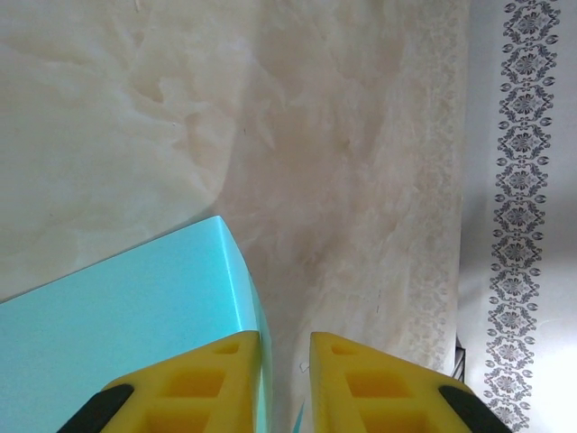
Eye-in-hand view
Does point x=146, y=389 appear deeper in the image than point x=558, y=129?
no

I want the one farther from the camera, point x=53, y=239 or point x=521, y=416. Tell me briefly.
Probably point x=521, y=416.

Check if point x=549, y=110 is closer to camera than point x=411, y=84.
no

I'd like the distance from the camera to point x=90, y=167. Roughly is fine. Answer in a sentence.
I'd say 12 cm.

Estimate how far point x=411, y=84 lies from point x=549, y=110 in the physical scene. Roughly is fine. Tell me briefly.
Straight line: 33 cm.

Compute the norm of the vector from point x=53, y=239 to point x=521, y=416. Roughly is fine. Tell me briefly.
About 77 cm.

